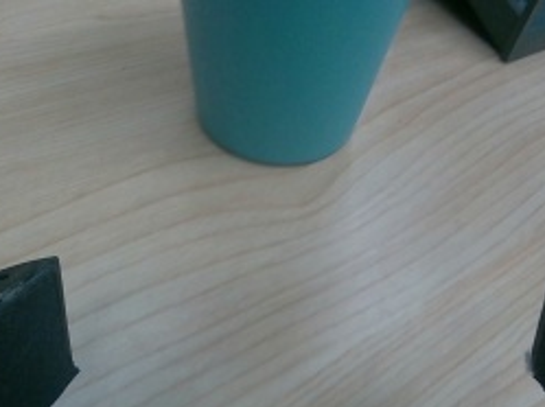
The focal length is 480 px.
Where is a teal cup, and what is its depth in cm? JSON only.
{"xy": [287, 75], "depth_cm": 13.3}
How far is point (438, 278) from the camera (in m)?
0.144
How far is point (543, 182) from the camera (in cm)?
17.2
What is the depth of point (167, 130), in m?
0.171
